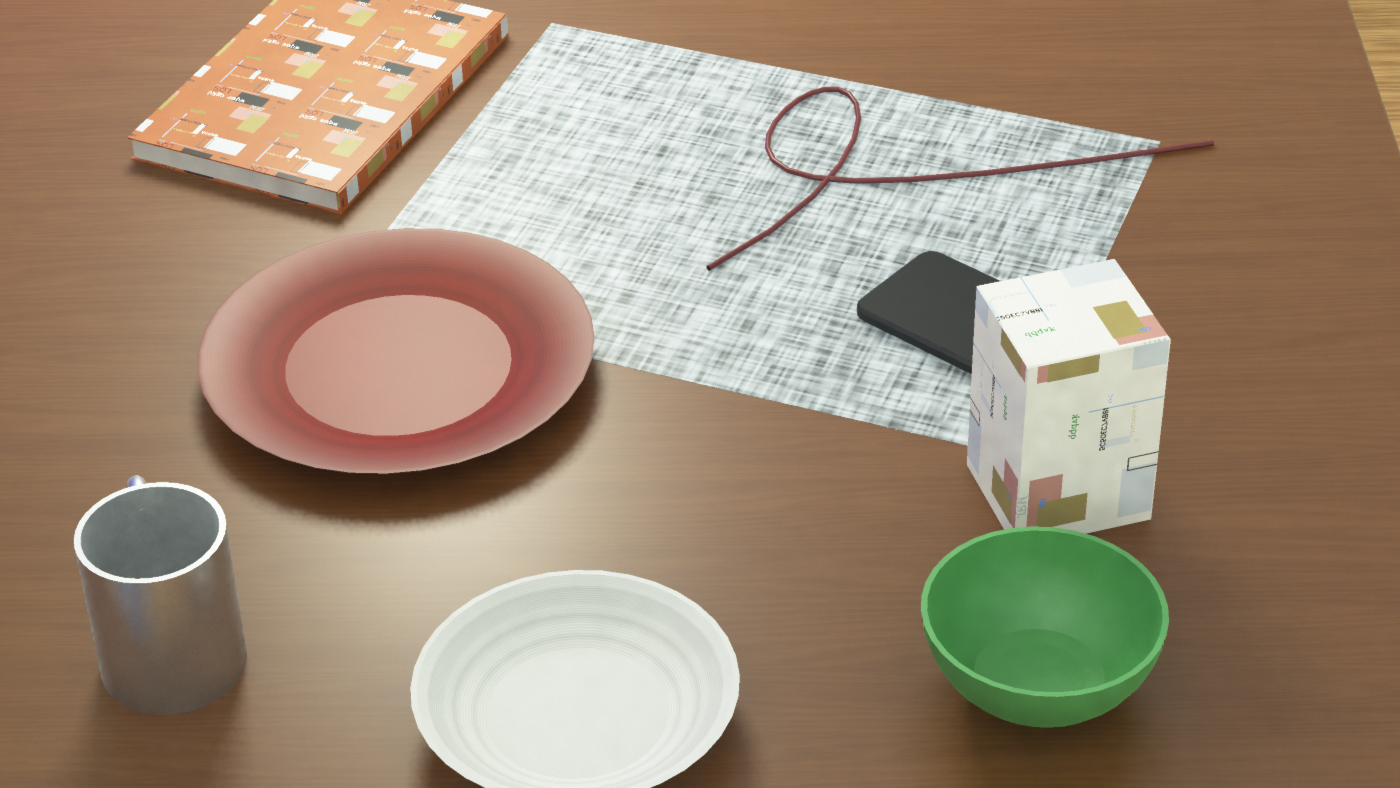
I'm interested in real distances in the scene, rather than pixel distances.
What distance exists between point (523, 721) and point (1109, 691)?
28.2 cm

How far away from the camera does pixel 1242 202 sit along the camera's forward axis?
173.0 cm

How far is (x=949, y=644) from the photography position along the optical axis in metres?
1.414

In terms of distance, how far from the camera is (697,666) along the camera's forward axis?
1.411m

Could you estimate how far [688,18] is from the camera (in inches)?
74.90

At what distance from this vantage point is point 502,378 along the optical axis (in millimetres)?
1604

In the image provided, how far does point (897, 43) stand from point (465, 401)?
449 millimetres

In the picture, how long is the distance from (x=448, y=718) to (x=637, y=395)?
276 mm

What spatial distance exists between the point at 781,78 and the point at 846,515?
1.385 ft

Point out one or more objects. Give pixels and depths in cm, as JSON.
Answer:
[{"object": "plate", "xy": [575, 683], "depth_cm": 141.8}, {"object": "box", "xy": [1067, 399], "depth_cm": 143.8}]

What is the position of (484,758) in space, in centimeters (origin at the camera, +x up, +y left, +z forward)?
(-17.4, 10.3, 137.1)

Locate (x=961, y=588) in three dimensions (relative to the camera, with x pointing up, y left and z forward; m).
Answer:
(-0.096, -0.130, 1.429)

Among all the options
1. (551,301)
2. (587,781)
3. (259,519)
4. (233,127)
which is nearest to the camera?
(587,781)

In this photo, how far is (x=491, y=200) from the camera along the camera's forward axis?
1744 millimetres

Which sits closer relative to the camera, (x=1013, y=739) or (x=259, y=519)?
(x=1013, y=739)

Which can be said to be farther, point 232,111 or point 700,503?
point 232,111

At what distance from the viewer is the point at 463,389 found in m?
1.597

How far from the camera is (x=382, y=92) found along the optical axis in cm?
181.0
